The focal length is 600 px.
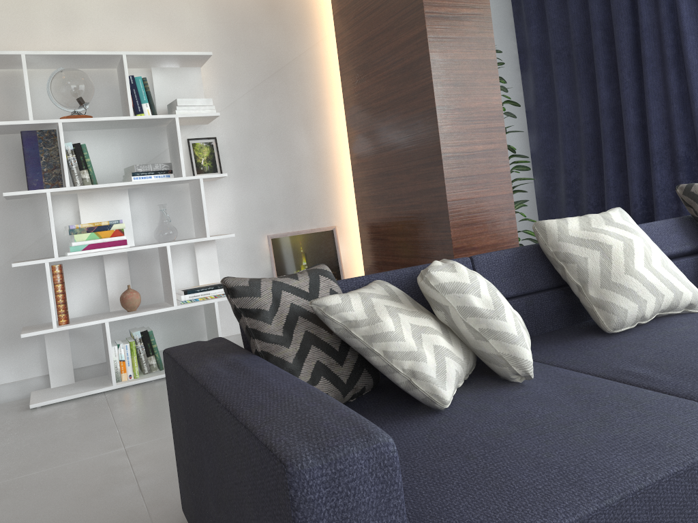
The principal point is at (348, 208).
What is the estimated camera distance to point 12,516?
1869mm

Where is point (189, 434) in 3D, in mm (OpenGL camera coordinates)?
(-382, -545, -1445)

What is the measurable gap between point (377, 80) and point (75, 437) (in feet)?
8.12

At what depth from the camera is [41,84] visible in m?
3.39

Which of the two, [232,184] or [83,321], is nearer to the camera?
[83,321]

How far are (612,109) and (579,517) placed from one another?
3669mm

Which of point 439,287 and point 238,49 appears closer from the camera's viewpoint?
point 439,287

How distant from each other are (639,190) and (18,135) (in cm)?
382

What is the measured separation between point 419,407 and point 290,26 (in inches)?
126

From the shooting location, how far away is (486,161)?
3313 millimetres

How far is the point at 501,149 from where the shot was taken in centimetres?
336

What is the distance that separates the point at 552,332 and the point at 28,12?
3209 millimetres

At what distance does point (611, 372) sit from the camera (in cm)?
161

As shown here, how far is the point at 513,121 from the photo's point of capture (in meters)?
4.78

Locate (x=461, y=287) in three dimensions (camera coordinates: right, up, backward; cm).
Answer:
(30, -21, -163)

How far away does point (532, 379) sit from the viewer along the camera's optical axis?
1603 millimetres

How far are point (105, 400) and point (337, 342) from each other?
2.00 metres

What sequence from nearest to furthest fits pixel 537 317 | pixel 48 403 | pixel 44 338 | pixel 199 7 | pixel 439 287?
pixel 439 287 → pixel 537 317 → pixel 48 403 → pixel 44 338 → pixel 199 7

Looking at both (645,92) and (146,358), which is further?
(645,92)

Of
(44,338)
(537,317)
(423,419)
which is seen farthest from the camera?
(44,338)

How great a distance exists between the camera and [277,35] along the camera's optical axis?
405 cm

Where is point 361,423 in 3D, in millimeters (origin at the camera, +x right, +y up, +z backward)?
(19, -330, -922)

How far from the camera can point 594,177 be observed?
4.32 metres
